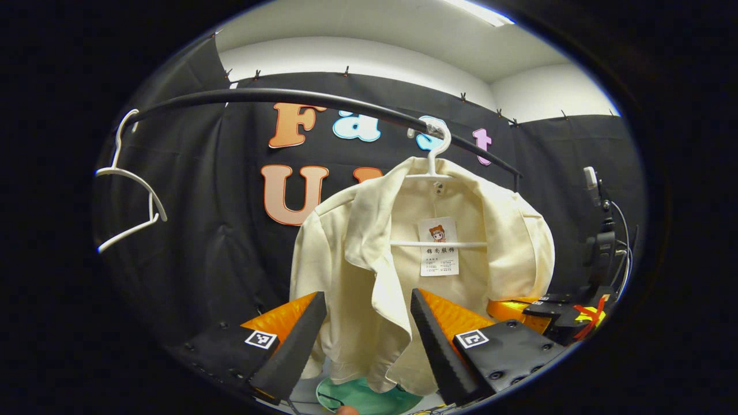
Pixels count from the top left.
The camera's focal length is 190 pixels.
(1) Which is closer: the spot at x=253, y=90, the spot at x=489, y=296?
Solution: It looks like the spot at x=253, y=90 is nearer.
(2) Given the spot at x=244, y=310 and the spot at x=515, y=275, return the one closer to the camera.
Solution: It looks like the spot at x=515, y=275 is nearer.
(3) What's nearer the camera in this picture, the spot at x=511, y=169 or the spot at x=435, y=163?
Solution: That would be the spot at x=435, y=163.
(4) Let me know the depth of the spot at x=473, y=285.
Solution: Roughly 8.5 in.
(5) Now find how far the spot at x=435, y=163 is from the spot at x=253, y=90.
Solution: Roughly 9.9 in in a straight line.
